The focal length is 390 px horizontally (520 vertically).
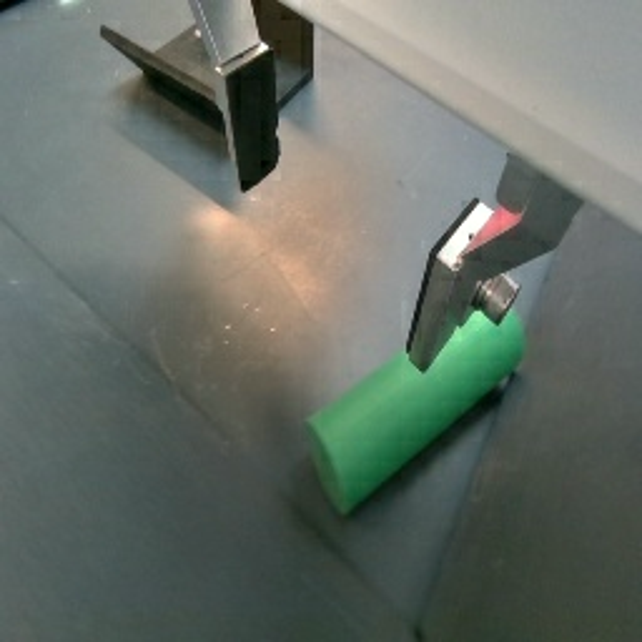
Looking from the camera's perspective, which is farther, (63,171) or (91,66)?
(91,66)

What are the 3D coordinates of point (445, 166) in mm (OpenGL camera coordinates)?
(92, 81, -272)

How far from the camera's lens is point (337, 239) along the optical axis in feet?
0.788

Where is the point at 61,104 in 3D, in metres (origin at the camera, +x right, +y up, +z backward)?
(-0.198, 0.128, -0.304)

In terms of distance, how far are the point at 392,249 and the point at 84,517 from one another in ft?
0.607

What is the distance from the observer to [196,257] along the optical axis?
23.3cm

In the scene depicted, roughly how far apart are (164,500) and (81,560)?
3.1 cm

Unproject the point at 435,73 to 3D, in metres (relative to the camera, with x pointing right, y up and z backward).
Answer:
(0.023, 0.035, -0.072)

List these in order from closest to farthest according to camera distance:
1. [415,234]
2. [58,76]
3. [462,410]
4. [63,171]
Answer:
[462,410]
[415,234]
[63,171]
[58,76]

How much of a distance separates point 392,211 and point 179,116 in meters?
0.172

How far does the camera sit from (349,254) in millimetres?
235

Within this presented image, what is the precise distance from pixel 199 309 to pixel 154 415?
0.064 metres

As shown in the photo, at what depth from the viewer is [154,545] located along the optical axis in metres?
0.116

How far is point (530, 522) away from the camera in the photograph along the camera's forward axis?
137 millimetres

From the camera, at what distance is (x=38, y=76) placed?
1.054ft

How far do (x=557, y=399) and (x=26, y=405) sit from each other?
20.2cm

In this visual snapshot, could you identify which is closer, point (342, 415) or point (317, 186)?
point (342, 415)

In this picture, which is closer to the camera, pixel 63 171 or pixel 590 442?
pixel 590 442

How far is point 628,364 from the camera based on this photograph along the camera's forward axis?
0.149 m

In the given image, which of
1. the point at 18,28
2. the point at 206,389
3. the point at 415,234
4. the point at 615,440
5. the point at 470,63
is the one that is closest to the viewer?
the point at 470,63

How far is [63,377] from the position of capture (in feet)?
0.504

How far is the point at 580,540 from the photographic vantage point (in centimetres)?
12.2

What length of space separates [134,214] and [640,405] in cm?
26.7
